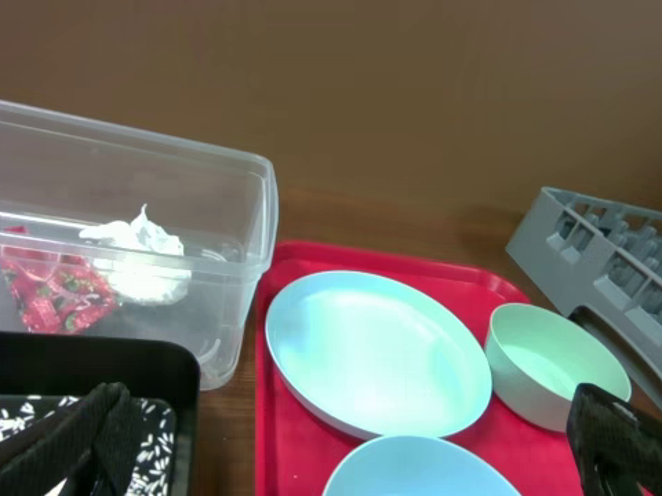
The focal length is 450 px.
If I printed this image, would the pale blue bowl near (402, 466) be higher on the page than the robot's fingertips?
no
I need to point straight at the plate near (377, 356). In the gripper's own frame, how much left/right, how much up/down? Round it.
0.02 metres right; 0.17 metres down
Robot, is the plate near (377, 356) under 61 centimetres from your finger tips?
yes
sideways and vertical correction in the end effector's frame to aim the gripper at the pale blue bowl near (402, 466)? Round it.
0.03 metres right; 0.15 metres down
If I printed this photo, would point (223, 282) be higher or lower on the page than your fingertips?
higher
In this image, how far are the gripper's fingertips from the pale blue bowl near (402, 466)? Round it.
approx. 0.18 metres
